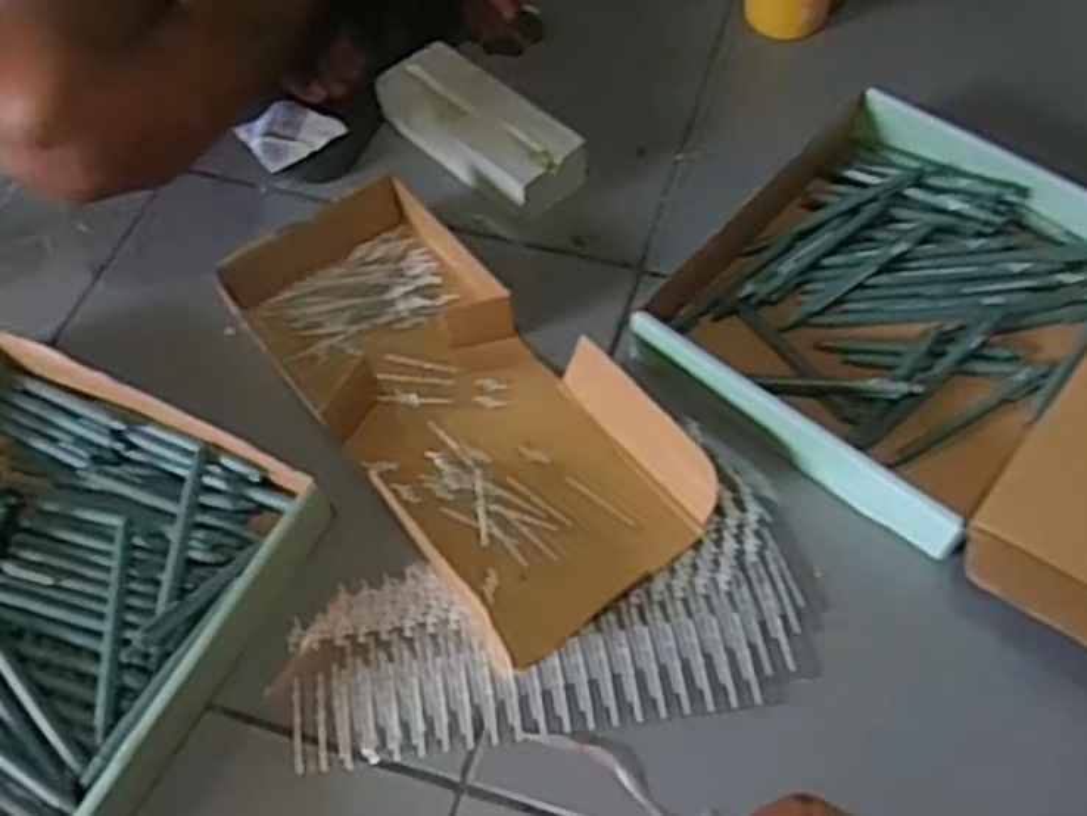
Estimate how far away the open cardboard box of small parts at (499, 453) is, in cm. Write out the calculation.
Edge pixels: (329, 204), (625, 592)
Physical size ≈ 33.6 cm
Apparent size = sqrt((625 - 329)^2 + (592 - 204)^2) = 488 px
Focal length ≈ 1060 px
Distance from the camera = focal length * physical size / apparent size = 1060 * 33.6 / 488 = 73.0 cm
